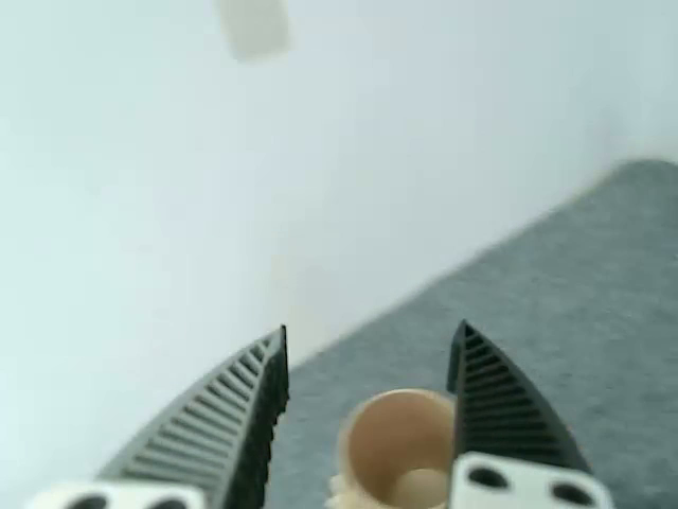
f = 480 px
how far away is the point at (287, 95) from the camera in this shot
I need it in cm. ~44.4 cm
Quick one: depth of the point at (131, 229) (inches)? ~17.7 in
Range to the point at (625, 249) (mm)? ~571 mm
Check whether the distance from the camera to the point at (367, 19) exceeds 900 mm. no
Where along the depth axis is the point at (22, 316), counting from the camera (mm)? ~447 mm
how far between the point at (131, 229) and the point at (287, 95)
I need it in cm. ~19.1 cm
